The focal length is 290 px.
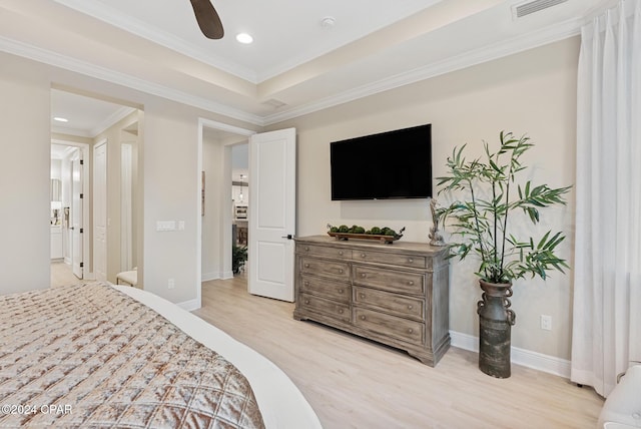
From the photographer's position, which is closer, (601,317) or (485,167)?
(601,317)

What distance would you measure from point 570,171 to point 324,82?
239cm

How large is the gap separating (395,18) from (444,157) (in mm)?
1296

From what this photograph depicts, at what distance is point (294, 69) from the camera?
3283 mm

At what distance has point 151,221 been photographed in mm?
3314

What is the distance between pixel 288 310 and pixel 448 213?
2223 mm

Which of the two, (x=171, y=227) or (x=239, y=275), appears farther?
(x=239, y=275)

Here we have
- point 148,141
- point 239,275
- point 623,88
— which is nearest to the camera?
point 623,88

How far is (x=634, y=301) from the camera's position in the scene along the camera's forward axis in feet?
6.00

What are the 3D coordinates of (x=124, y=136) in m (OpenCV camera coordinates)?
(-2.99, -1.19, 4.48)

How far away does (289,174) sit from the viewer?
13.0 feet

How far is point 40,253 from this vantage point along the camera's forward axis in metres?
2.58

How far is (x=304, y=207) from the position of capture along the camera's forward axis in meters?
4.05

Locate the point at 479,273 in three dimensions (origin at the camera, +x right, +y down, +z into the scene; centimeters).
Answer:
(138, 51, 254)

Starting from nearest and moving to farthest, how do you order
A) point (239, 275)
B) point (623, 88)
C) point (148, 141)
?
point (623, 88) < point (148, 141) < point (239, 275)

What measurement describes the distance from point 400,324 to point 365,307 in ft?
1.19

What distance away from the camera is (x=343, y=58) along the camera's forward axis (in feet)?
9.41

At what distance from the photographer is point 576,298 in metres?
2.12

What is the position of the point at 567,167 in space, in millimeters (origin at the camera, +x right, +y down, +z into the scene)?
(1894, -357, 2250)

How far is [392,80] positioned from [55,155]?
26.2ft

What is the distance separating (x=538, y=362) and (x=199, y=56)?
4.22m

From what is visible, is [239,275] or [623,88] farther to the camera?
[239,275]

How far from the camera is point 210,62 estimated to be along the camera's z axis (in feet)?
10.5
